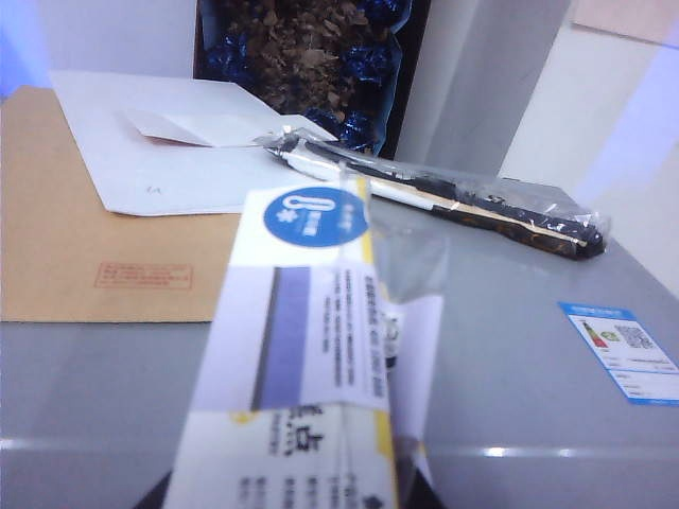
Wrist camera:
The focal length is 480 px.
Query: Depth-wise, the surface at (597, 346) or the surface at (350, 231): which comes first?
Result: the surface at (350, 231)
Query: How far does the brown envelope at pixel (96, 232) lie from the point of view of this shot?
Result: ~210 millimetres
